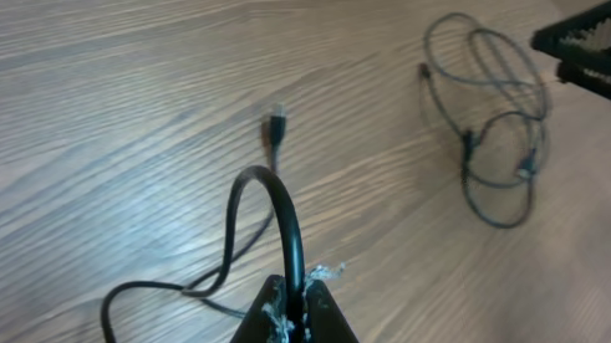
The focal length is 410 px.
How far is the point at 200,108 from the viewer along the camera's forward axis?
40.4 centimetres

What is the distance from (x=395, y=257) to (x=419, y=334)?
0.284 feet

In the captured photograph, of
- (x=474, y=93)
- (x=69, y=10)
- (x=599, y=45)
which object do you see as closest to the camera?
(x=599, y=45)

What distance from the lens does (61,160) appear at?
1.112 ft

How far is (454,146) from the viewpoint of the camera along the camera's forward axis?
55.1 cm

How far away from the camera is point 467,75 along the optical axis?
0.602m

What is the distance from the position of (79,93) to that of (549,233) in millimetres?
627

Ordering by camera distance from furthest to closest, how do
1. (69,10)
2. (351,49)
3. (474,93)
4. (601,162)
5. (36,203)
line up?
(601,162) → (474,93) → (351,49) → (69,10) → (36,203)

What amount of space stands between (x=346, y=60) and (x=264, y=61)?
0.113 meters

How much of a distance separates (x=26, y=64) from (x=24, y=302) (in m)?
0.200

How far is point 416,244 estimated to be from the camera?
1.577 ft

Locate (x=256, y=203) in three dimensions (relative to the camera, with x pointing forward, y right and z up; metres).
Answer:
(0.406, -0.049, -0.031)

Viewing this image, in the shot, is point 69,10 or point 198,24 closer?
point 69,10

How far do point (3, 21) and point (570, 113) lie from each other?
0.809 m

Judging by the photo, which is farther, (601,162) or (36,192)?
(601,162)

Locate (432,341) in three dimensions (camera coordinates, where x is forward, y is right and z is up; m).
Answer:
(0.457, 0.141, -0.189)

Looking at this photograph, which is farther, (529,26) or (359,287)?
(529,26)

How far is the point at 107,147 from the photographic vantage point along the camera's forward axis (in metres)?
0.357

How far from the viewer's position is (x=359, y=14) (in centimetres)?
53.6

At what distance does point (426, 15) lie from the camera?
59.6 cm

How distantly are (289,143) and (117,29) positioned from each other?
0.206 m

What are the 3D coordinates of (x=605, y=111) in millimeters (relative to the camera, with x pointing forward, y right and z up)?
(754, 565, 114)

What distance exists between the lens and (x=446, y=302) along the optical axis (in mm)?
479
